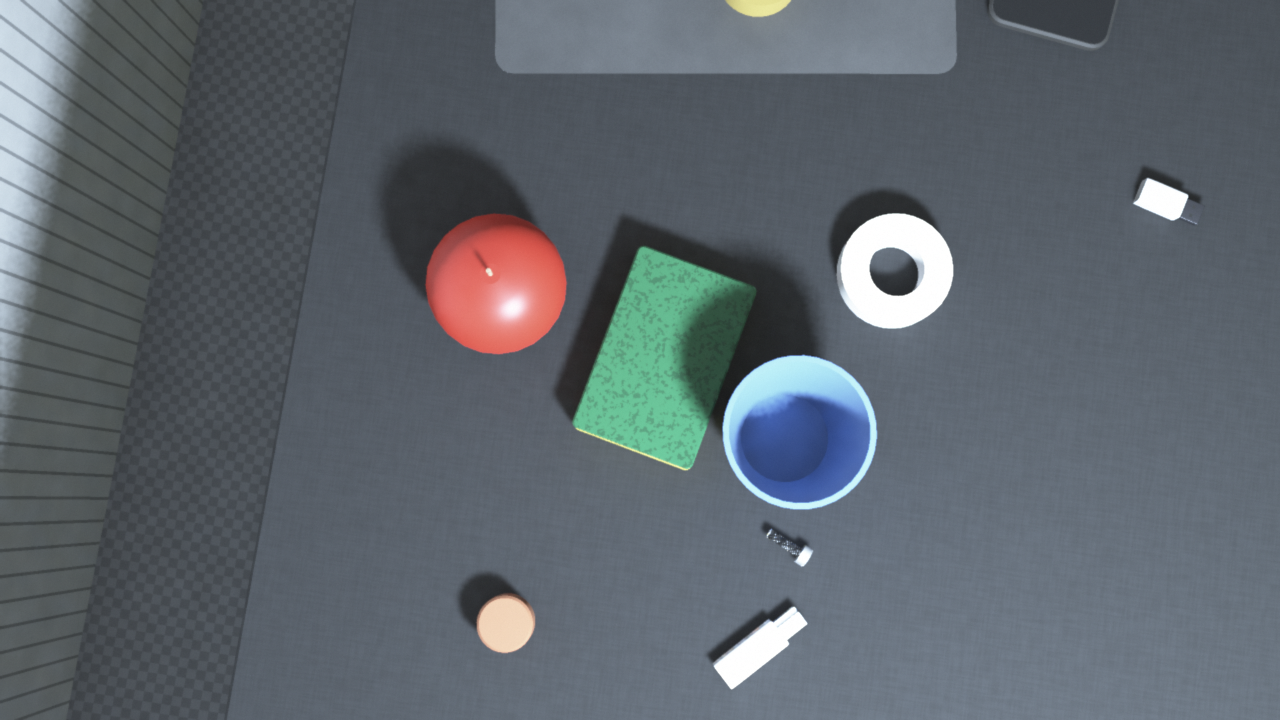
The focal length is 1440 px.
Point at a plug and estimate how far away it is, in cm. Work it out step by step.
Position in the image: (758, 647)
Edge pixels: (722, 675), (799, 615)
Apparent span = √((799 − 722)² + (675 − 615)²) = 98 px
Physical span ≈ 5.4 cm
Distance = focal length × physical span ÷ apparent span = 1440 × 5.4 ÷ 98 = 79.3 cm
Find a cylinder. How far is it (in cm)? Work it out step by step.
Position in the image: (505, 622)
Edge pixels: (485, 644), (526, 602)
Apparent span = √((526 − 485)² + (644 − 602)²) = 59 px
Physical span ≈ 3.2 cm
Distance = focal length × physical span ÷ apparent span = 1440 × 3.2 ÷ 59 = 78.1 cm
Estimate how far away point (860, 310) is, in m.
0.813
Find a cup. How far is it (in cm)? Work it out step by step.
Position in the image: (799, 432)
Edge pixels: (799, 356), (799, 508)
Apparent span = 508 − 356 = 152 px
Physical span ≈ 8.0 cm
Distance = focal length × physical span ÷ apparent span = 1440 × 8.0 ÷ 152 = 75.8 cm
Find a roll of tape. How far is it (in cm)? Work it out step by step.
Position in the image: (920, 250)
Edge pixels: (854, 312), (935, 230)
Apparent span = √((935 − 854)² + (312 − 230)²) = 115 px
Physical span ≈ 6.6 cm
Distance = focal length × physical span ÷ apparent span = 1440 × 6.6 ÷ 115 = 82.6 cm
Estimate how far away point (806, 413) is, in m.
0.820
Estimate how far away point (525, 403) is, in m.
0.824
